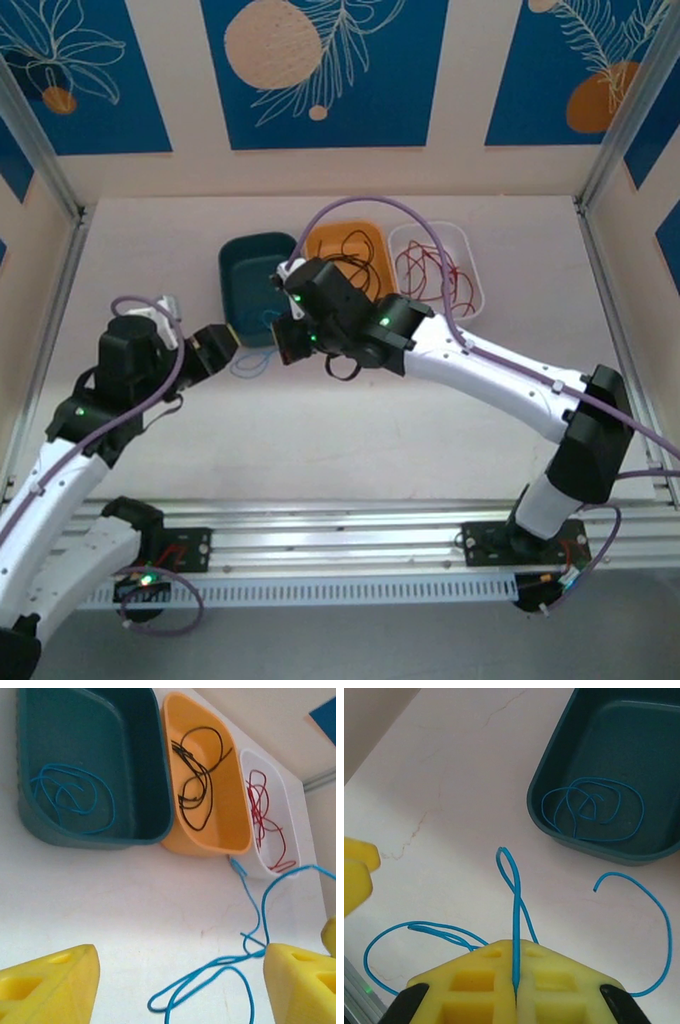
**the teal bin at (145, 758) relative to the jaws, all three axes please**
1.8 inches to the left, 1.2 inches up, 12.3 inches forward

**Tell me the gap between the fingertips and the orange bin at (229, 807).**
15.8 inches

